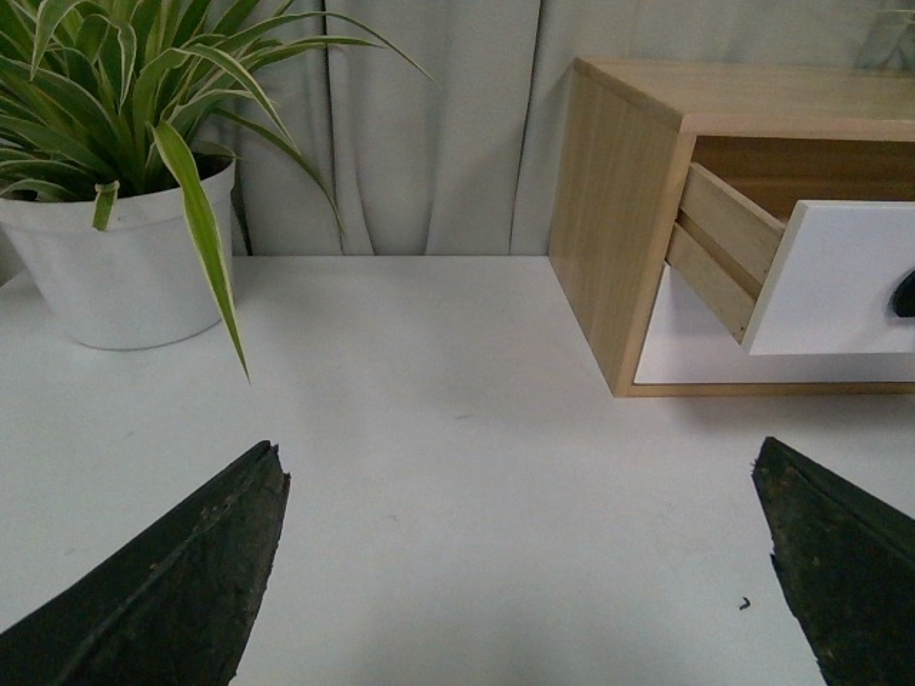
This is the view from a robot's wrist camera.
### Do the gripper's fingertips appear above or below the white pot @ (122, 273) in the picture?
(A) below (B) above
(A) below

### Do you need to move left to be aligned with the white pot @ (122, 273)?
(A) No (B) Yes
(B) Yes

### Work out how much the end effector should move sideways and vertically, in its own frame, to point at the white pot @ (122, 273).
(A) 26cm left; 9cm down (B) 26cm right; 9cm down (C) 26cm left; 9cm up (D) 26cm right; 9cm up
(A) 26cm left; 9cm down

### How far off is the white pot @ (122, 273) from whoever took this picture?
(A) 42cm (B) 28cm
(A) 42cm

